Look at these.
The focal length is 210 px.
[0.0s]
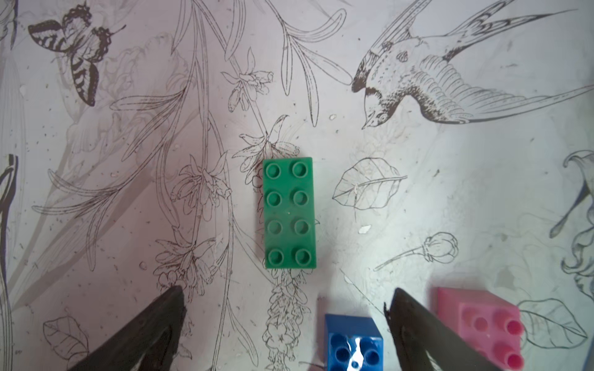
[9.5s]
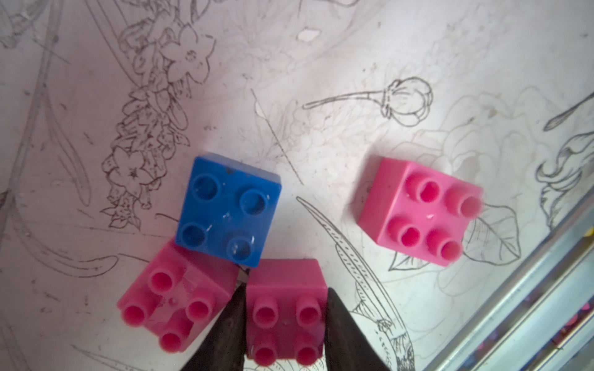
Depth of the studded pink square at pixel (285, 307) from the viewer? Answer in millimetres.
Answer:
79 mm
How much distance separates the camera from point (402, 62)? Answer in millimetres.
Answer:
87 mm
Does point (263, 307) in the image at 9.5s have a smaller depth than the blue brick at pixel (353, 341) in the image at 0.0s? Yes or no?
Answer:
yes
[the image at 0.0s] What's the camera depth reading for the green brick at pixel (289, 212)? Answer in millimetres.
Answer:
127 mm
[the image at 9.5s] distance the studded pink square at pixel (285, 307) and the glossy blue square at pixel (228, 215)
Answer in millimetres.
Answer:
40 mm
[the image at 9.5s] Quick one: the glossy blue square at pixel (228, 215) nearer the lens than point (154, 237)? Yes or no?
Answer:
yes
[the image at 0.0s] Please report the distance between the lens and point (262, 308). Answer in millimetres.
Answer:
146 mm
